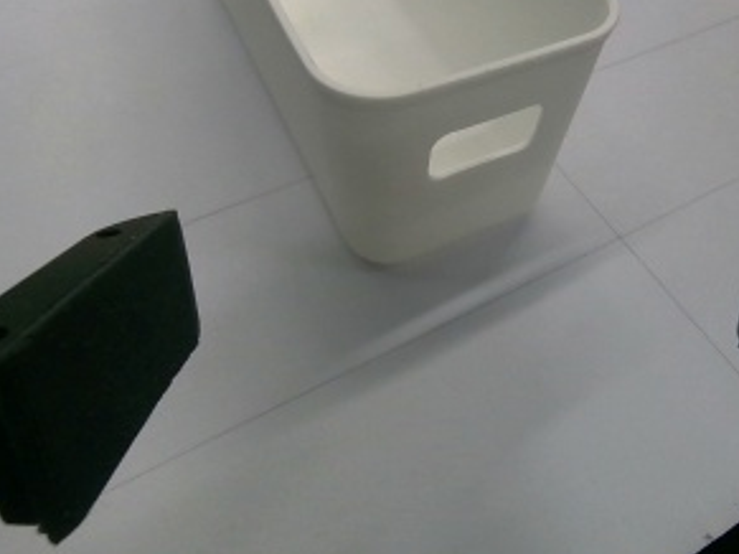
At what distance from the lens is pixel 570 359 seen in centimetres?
19.9

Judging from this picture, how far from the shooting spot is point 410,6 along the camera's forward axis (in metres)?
0.311

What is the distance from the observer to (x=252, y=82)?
0.945 feet

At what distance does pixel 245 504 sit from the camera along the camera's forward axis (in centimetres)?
18.2

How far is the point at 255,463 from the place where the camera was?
7.42 inches

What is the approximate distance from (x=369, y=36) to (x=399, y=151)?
0.542 ft

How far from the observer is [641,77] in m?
0.276

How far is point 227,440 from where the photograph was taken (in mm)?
193

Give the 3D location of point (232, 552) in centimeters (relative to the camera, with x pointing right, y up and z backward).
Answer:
(-4.2, -8.5, -17.5)

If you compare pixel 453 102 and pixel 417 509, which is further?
pixel 417 509

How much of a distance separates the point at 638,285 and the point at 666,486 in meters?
0.078

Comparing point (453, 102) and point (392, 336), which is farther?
point (392, 336)

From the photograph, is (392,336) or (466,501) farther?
(392,336)

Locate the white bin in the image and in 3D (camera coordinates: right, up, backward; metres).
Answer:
(427, 92), at (0.016, 0.049, -0.145)

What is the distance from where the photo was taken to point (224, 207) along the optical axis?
24.7 centimetres

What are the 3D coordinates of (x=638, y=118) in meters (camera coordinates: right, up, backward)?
(0.134, 0.079, -0.261)

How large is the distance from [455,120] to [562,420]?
4.30 inches

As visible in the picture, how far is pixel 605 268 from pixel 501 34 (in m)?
0.107
